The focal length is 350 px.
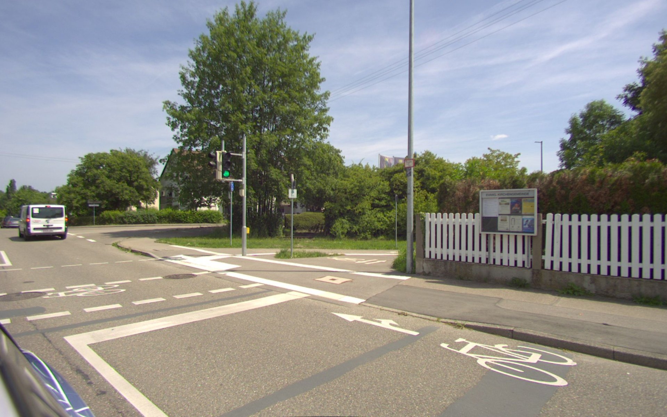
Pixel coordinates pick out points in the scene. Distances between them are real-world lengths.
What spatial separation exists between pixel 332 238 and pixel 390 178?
257 inches

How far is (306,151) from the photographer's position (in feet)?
79.6

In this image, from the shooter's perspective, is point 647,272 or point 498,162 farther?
point 498,162

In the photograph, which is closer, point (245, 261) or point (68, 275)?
point (68, 275)

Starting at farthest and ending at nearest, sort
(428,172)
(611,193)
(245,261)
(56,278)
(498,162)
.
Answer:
(498,162)
(428,172)
(245,261)
(56,278)
(611,193)

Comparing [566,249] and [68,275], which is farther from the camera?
[68,275]

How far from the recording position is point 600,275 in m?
5.85

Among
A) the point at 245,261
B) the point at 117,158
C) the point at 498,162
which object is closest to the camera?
the point at 245,261

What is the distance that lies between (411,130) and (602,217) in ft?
13.5

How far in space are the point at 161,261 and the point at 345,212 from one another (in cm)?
1349

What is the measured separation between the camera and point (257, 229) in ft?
75.3

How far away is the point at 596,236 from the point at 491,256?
174cm

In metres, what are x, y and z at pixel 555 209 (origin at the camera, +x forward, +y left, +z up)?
(6.46, -4.24, -0.03)

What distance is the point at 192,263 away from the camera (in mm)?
10830

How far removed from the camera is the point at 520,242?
6857 mm

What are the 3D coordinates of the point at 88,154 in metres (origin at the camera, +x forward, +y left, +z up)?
(44.23, 30.64, 6.50)

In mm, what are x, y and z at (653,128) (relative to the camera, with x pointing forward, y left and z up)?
(13520, -12695, 3009)

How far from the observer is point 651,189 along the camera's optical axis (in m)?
5.64

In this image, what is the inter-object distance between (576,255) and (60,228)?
22.8m

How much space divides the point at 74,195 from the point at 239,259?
1617 inches

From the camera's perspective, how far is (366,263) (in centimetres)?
1071

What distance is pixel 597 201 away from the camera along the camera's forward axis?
6.10 m

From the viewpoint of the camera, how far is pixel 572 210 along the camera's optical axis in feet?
20.7
